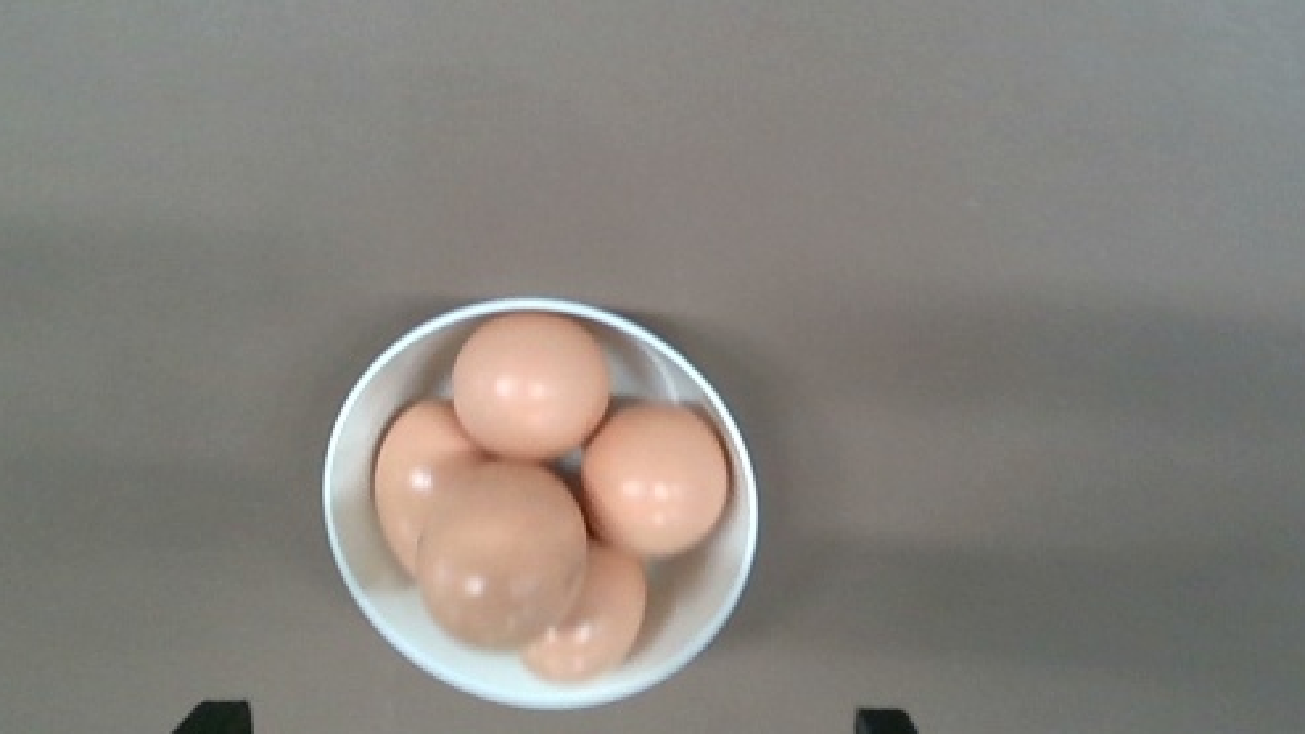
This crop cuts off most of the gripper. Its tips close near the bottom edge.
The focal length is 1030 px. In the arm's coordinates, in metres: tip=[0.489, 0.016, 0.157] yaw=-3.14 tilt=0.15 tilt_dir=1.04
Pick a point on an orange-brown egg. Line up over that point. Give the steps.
Orange-brown egg: at (656, 466)
Where the gripper would land: (617, 479)
Error right in the picture: about 0.010 m
Error up in the picture: about 0.004 m
Picture right, in the arm's axes = (cos(yaw), sin(yaw)) = (cos(-3.14), sin(-3.14)) = (-1.000, -0.002)
Picture up, in the arm's axes = (-sin(yaw), cos(yaw)) = (0.002, -1.000)
Move = error right * picture right + error up * picture up = 0.010 * (-1.000, -0.002) + 0.004 * (0.002, -1.000) = (-0.010, -0.004) m
Goal = tip + move = (0.489, 0.016) + (-0.010, -0.004) = (0.479, 0.012) m
Length of the move = sqrt((-0.010)^2 + (-0.004)^2) = 0.011 m
Already lined up (within 0.02 m)? 0.011 < 0.02, so yes
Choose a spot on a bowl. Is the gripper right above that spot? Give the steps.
Bowl: at (696, 590)
Where the gripper would land: (617, 479)
Error right in the picture: about 0.021 m
Error up in the picture: about -0.039 m
Picture right, in the arm's axes = (cos(yaw), sin(yaw)) = (cos(-3.14), sin(-3.14)) = (-1.000, -0.002)
Picture up, in the arm's axes = (-sin(yaw), cos(yaw)) = (0.002, -1.000)
Move = error right * picture right + error up * picture up = 0.021 * (-1.000, -0.002) + (-0.039) * (0.002, -1.000) = (-0.021, 0.039) m
Goal = tip + move = (0.489, 0.016) + (-0.021, 0.039) = (0.468, 0.055) m
Length of the move = sqrt((-0.021)^2 + 0.039^2) = 0.044 m
Lined up (within 0.02 m)? 0.044 >= 0.02, so no
